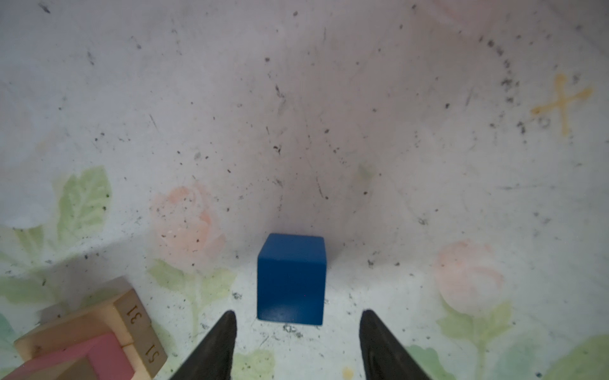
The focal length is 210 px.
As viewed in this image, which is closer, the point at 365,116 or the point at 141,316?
the point at 365,116

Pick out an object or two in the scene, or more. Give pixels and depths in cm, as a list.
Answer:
- dark blue cube [290,279]: 9.4 cm

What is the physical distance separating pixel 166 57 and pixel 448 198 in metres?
0.16

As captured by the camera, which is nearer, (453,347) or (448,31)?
(448,31)

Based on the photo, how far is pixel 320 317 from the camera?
0.10 meters

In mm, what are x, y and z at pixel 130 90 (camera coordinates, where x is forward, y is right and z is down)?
(112, -88, -55)

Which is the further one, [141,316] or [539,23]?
[141,316]

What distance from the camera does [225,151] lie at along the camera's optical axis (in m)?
0.11

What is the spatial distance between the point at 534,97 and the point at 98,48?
215 millimetres

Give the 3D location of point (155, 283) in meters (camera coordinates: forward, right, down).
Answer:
(0.130, -0.087, 0.047)

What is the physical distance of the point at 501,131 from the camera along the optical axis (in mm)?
104

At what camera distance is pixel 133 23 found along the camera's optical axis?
107 millimetres

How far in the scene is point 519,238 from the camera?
111mm

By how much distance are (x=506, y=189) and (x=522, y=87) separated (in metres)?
0.04

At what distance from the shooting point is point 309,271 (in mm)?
93

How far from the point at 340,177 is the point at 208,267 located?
0.297 ft

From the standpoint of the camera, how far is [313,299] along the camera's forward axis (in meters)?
0.09

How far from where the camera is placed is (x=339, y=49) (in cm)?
10.2
